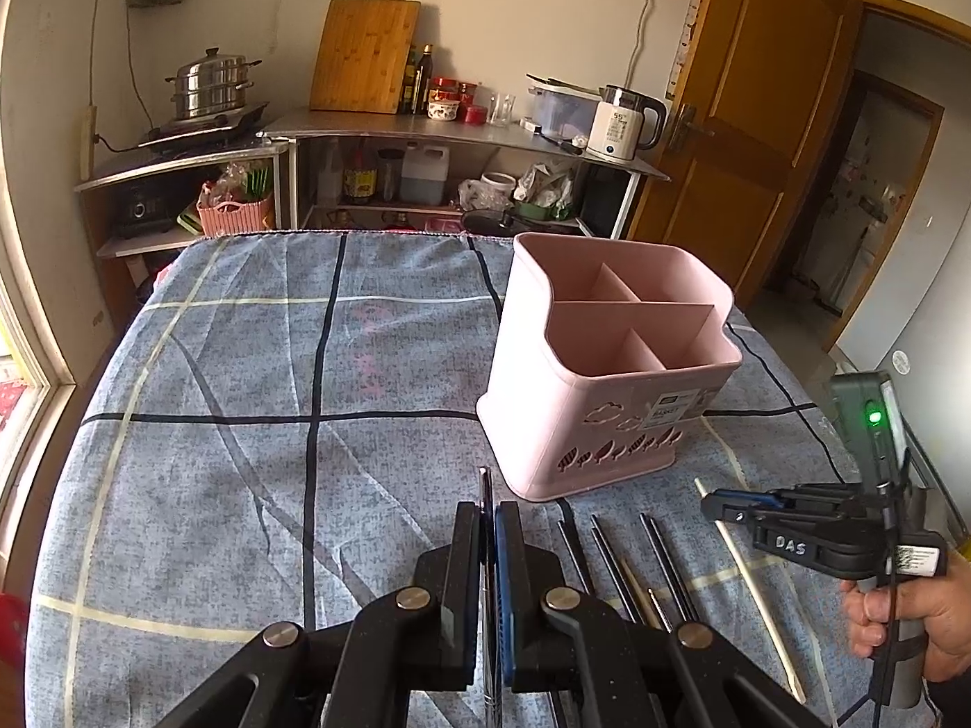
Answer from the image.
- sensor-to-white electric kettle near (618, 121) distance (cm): 99.5
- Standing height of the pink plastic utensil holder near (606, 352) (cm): 13.0
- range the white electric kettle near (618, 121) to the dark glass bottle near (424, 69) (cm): 67.5
